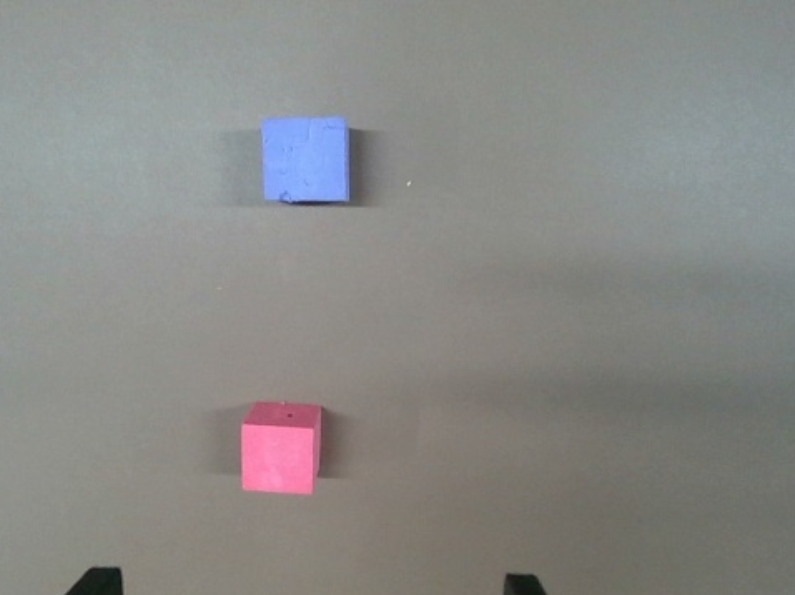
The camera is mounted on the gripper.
**Question:** The purple-blue cube @ (x=306, y=150): how wide, in centimeters? Answer in JSON.
**Answer:** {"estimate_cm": 6.2}

**Question:** With the gripper opened to 4 cm, will the red-pink cube @ (x=280, y=432) fit between the fingers? Answer in JSON.
**Answer:** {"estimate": false}

**Question:** depth of the purple-blue cube @ (x=306, y=150)
Use centimeters. Answer in JSON.
**Answer:** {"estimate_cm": 47.2}

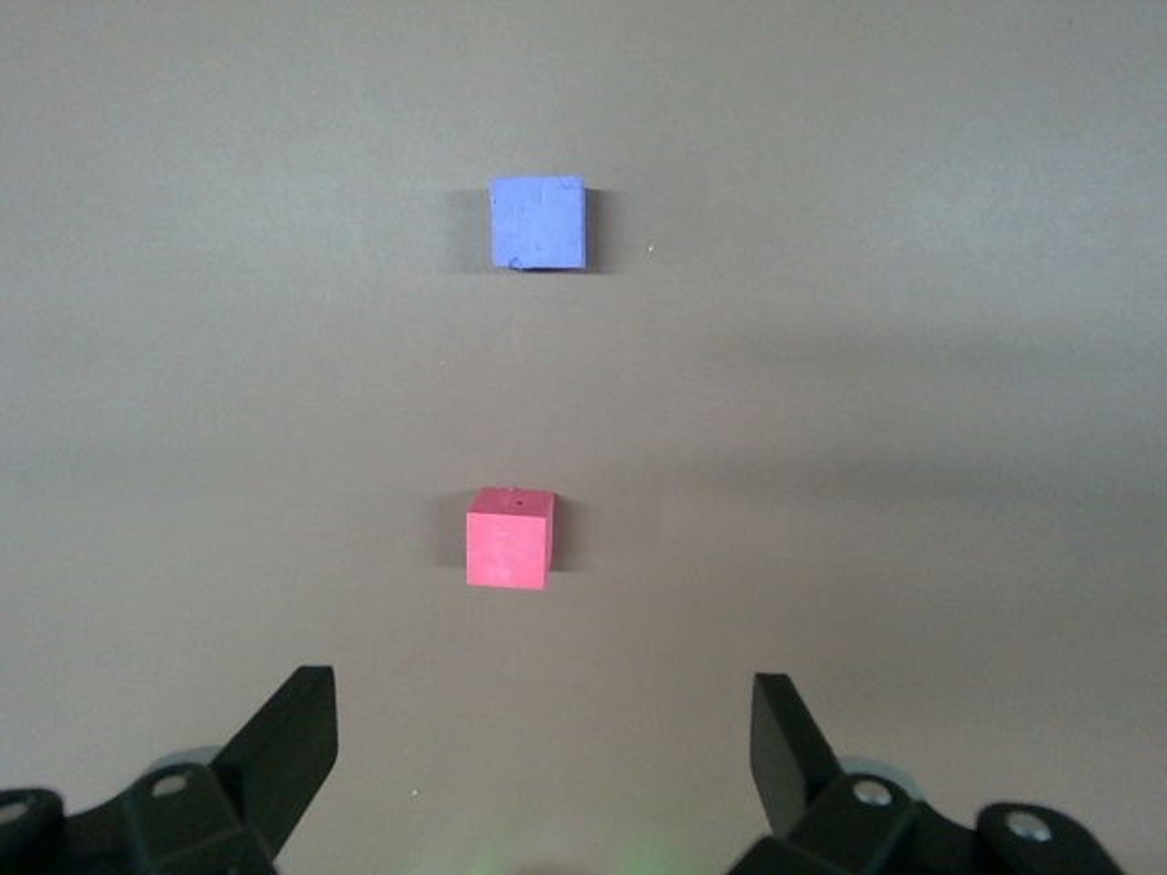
**Question:** depth of the purple-blue cube @ (x=537, y=210)
Use centimeters. Answer in JSON.
**Answer:** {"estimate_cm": 47.1}

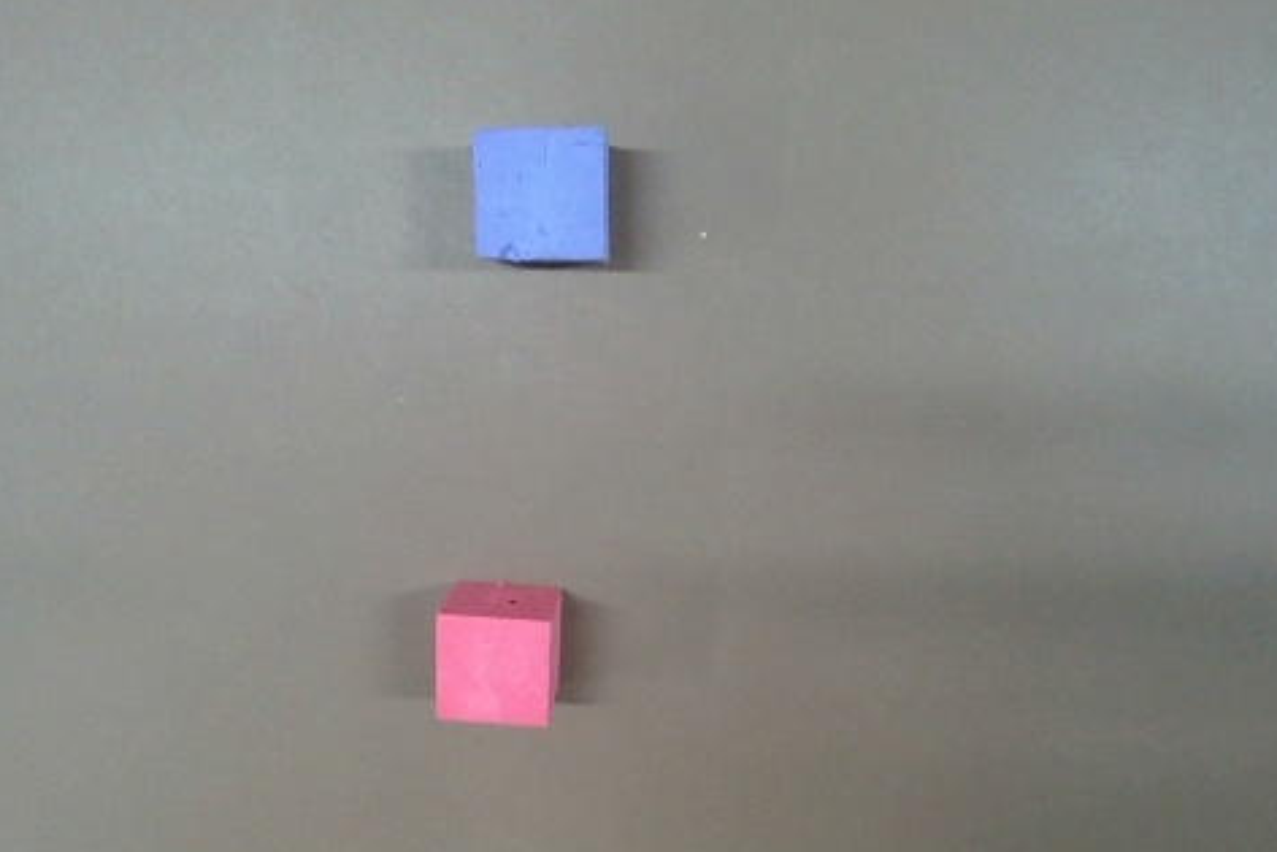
**Question:** depth of the purple-blue cube @ (x=539, y=182)
Use centimeters. Answer in JSON.
**Answer:** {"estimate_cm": 48.7}

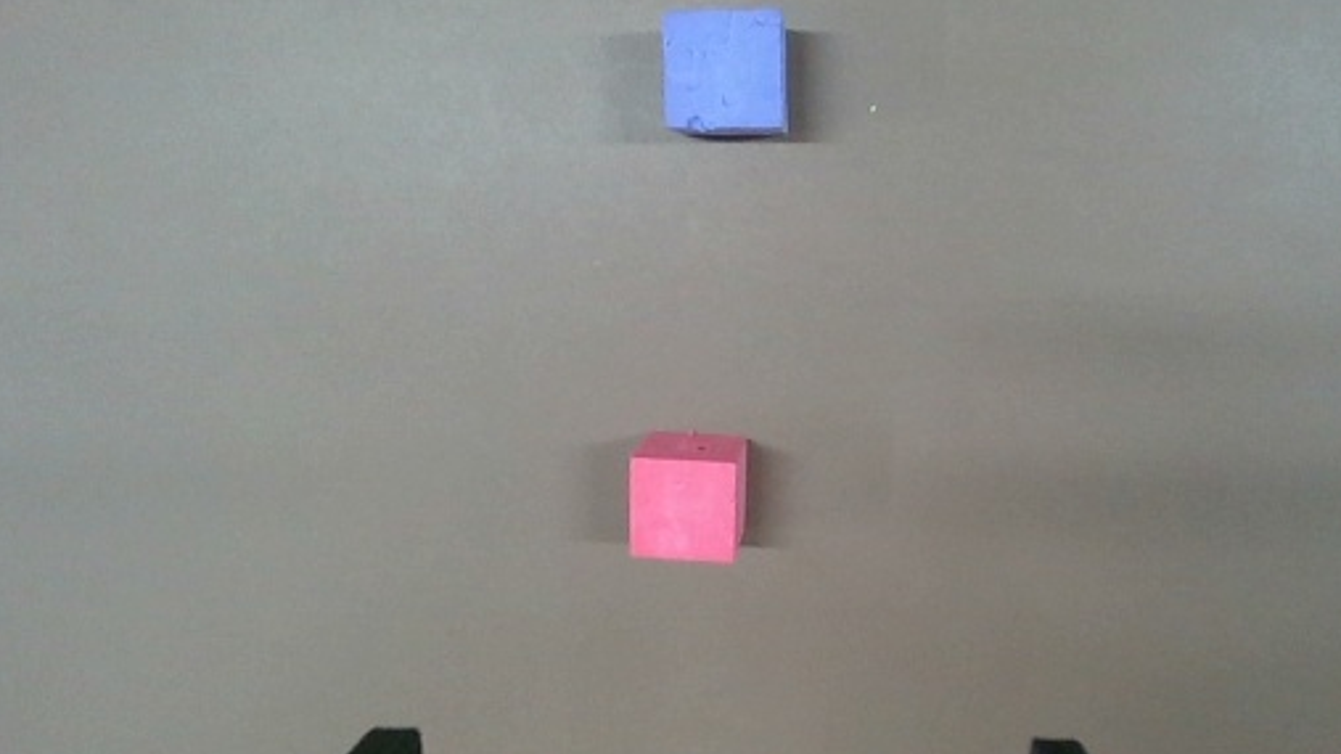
**Question:** depth of the red-pink cube @ (x=686, y=474)
Use centimeters. Answer in JSON.
**Answer:** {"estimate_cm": 57.3}

